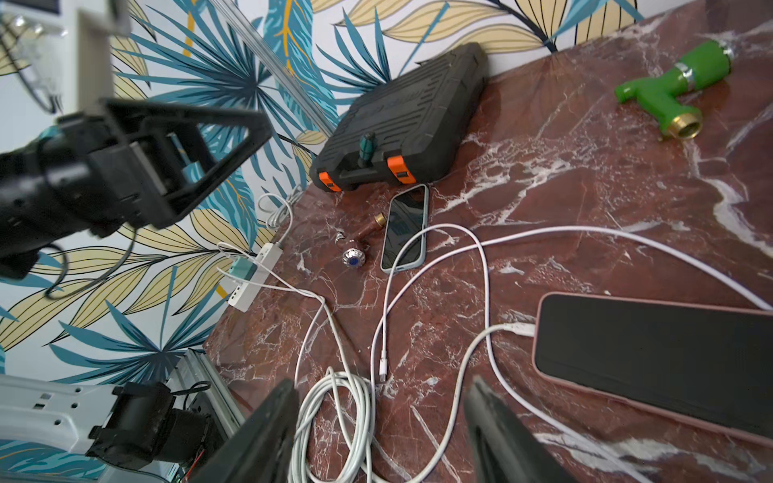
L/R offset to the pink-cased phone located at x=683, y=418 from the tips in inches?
right 7.6

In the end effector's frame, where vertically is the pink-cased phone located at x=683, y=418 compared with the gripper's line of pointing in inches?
down 3.4

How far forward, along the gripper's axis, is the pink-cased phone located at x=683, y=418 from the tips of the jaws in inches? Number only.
1.8

